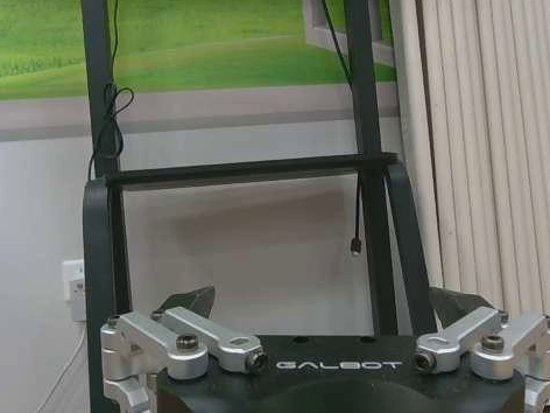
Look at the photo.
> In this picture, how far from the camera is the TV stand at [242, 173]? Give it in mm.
729mm
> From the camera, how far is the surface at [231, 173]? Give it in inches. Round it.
29in
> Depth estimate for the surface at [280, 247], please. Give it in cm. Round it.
102cm
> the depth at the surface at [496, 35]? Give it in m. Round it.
0.94m
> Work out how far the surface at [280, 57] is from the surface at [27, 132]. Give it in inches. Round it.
22in
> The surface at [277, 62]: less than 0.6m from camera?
No
